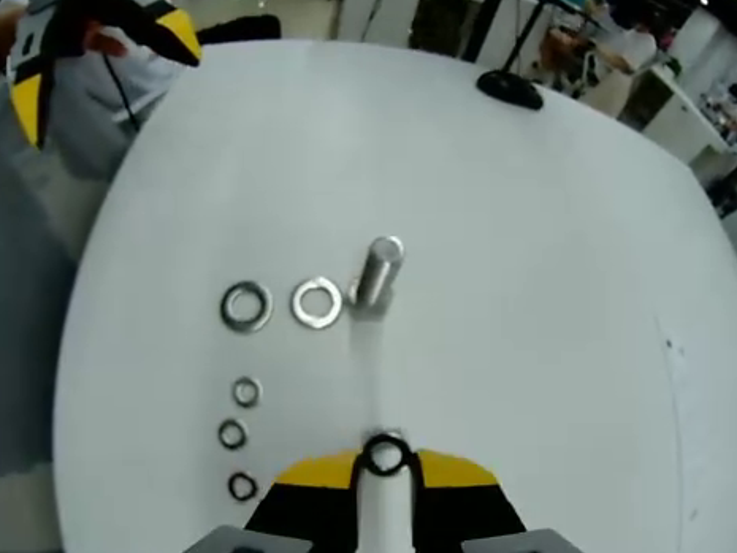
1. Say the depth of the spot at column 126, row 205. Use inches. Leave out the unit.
9.4
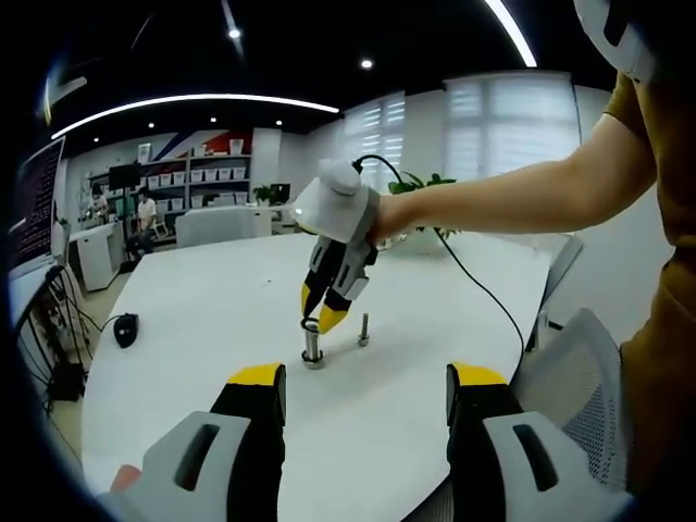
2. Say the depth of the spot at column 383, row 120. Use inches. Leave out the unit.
126.9
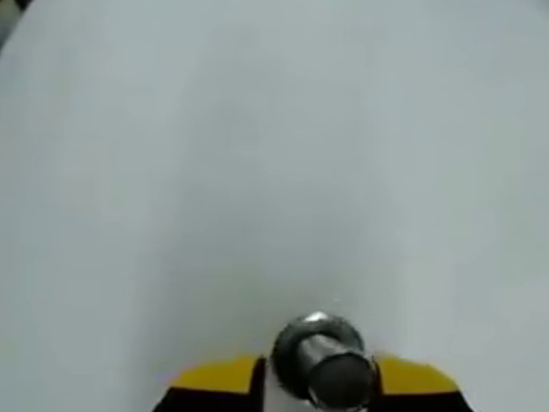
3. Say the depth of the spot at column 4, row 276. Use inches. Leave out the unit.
5.9
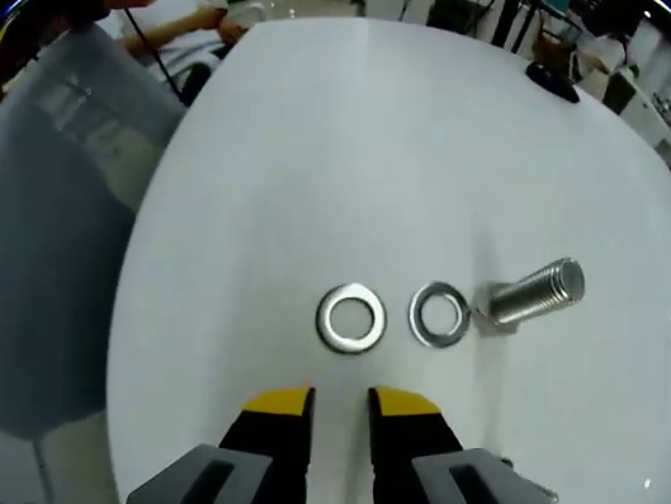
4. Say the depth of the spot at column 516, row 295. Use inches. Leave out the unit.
4.0
